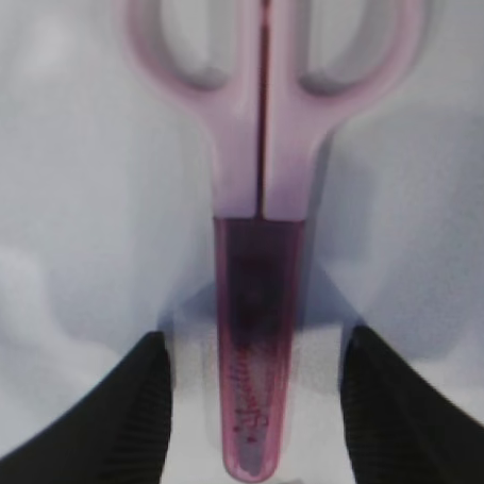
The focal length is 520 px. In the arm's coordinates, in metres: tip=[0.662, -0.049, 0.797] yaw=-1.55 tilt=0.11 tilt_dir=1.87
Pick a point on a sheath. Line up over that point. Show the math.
Sheath: pixel (257, 320)
Going straight down, the gripper lands at: (254, 344)
Gap right in the image ≈ 0.000 m
Gap up in the image ≈ 0.011 m
Image right, in the arm's axes = (cos(yaw), sin(yaw)) = (cos(-1.55), sin(-1.55)) = (0.021, -1.000)
Image up, in the arm's axes = (-sin(yaw), cos(yaw)) = (1.000, 0.021)
Move = gap right × image right + gap up × image up = 0.000 × (0.021, -1.000) + 0.011 × (1.000, 0.021) = (0.011, 0.000) m
Goal = tip + move = (0.662, -0.049) + (0.011, 0.000) = (0.673, -0.049) m
Length of the move = √(0.011² + 0.000²) = 0.011 m
Lined up before moving (within 0.02 m)? 0.011 < 0.02, so yes
